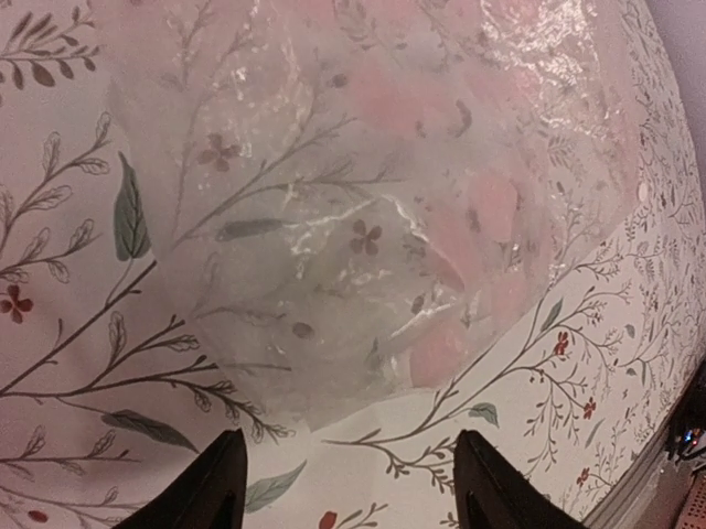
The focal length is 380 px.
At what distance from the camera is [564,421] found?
0.20 meters

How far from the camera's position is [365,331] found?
0.465 feet

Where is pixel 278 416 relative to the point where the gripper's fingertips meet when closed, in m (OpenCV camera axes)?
(-0.026, 0.004, 0.032)

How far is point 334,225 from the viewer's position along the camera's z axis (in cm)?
13.8

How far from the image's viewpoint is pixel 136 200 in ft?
0.35

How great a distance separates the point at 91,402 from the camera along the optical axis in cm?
9.8

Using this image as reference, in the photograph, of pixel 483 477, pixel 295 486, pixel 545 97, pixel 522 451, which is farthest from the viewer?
pixel 545 97

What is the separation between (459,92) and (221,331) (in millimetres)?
153

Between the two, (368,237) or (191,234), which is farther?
(368,237)

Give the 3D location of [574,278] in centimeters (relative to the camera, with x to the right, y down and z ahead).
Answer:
(14.0, 1.2, 20.6)

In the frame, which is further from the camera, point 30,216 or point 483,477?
point 30,216

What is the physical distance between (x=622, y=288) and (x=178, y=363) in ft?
0.98

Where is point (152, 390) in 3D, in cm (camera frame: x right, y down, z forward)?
(-6.5, 4.3, 10.7)

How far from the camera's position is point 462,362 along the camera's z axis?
0.16m

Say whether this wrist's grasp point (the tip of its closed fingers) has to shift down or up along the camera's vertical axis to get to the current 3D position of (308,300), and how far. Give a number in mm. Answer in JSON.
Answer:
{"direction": "up", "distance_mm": 37}

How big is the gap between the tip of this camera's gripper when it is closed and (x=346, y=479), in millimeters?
57

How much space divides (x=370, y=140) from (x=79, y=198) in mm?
110

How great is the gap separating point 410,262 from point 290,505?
11.0 centimetres

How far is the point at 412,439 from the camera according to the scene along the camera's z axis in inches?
5.89

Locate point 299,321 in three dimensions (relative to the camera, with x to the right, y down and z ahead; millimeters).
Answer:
(-18, 22, 131)

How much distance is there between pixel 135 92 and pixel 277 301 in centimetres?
9.0

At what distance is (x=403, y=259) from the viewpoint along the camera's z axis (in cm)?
15.0

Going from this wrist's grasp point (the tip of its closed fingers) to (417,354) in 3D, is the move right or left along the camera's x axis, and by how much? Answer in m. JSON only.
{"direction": "right", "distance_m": 0.028}

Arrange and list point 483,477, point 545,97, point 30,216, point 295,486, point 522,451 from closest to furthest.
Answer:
point 483,477 → point 30,216 → point 295,486 → point 522,451 → point 545,97

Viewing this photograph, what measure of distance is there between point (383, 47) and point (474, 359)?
0.15 meters

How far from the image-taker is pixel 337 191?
13.9cm

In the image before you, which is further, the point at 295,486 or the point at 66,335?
the point at 295,486
